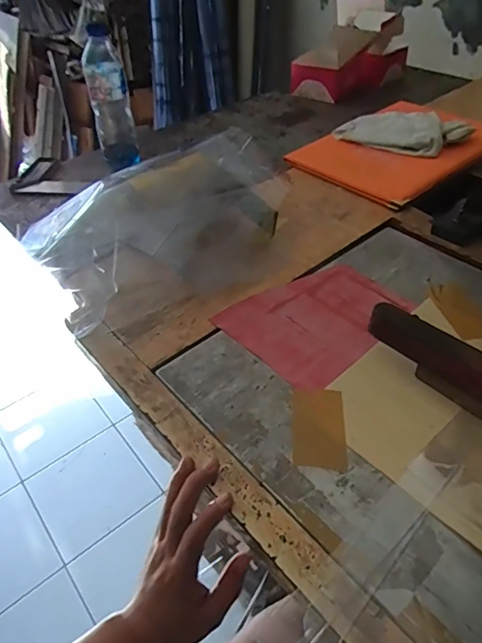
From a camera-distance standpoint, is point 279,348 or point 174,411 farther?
point 279,348

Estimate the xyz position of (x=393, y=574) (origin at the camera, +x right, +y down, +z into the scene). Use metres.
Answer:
(0.111, 0.184, 0.343)

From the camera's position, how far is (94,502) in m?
1.357

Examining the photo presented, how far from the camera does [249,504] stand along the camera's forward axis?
15.44 inches

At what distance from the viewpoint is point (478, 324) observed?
1.717 feet

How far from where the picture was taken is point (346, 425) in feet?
1.440

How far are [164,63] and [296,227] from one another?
1760mm

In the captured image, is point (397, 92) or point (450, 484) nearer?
point (450, 484)

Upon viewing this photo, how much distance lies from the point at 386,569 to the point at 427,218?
49.8cm

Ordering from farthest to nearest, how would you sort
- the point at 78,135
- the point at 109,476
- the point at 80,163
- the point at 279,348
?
the point at 78,135 > the point at 109,476 > the point at 80,163 > the point at 279,348

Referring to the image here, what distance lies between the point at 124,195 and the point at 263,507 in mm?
432

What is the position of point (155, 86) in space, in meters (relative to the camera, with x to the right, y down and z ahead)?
(-0.392, -1.077, 2.158)

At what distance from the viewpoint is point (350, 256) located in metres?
0.626

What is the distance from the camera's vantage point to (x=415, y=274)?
1.953ft

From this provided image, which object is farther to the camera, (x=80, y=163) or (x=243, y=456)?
(x=80, y=163)

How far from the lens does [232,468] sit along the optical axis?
1.368 ft

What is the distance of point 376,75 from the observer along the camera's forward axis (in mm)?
1116

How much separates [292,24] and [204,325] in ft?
7.000

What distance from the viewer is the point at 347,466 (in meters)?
0.410

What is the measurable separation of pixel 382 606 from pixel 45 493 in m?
1.298

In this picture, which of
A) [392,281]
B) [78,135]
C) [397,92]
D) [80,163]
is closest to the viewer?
[392,281]

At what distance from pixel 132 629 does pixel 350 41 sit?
3.570 feet

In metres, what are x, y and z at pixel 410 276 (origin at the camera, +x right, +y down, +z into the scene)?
(0.213, -0.057, 0.593)
